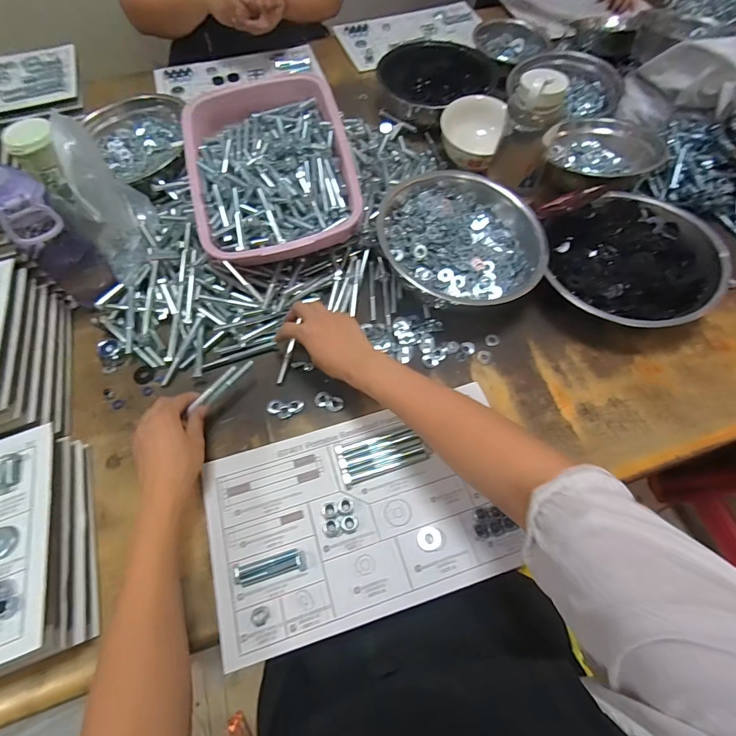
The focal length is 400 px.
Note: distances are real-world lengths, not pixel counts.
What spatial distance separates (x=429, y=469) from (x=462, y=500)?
0.175ft

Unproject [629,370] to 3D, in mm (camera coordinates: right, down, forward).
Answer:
(371, 4, 569)

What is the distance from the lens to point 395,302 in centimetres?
62.6

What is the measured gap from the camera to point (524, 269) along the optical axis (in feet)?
2.044

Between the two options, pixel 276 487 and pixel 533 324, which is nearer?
pixel 276 487

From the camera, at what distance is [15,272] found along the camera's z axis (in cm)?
52.6

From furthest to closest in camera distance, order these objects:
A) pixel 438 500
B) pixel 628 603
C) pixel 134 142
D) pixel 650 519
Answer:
1. pixel 134 142
2. pixel 438 500
3. pixel 650 519
4. pixel 628 603

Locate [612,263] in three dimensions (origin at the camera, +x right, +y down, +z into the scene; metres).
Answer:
(0.389, -0.166, 0.636)

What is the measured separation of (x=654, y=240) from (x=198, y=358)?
28.55 inches

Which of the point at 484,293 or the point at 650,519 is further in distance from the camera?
the point at 484,293

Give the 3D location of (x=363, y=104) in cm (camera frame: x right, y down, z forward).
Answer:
(-1.0, -59.0, 89.6)

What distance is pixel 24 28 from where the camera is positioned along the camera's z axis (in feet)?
4.318

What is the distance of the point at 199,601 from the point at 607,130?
941 millimetres

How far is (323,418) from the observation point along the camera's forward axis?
544 millimetres

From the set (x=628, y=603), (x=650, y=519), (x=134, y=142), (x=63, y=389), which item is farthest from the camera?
(x=134, y=142)

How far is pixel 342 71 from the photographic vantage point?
956mm

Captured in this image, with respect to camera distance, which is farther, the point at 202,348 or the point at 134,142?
the point at 134,142

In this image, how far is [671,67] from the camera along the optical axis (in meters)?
0.724

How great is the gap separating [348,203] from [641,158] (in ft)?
1.787

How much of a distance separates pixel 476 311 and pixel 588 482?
1.141ft

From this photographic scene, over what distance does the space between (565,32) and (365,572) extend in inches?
50.64

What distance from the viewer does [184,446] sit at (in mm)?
436

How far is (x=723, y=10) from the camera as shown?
100.5cm
